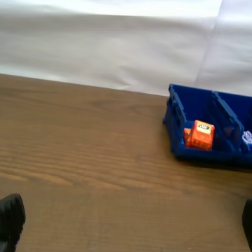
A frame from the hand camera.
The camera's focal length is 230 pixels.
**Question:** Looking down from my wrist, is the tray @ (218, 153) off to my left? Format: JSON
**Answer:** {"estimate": false}

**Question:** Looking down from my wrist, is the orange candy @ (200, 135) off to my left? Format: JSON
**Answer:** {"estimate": false}

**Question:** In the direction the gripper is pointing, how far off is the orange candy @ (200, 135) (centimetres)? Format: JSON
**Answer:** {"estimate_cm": 28.1}

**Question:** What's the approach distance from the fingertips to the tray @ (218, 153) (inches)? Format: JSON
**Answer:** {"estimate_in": 10.0}

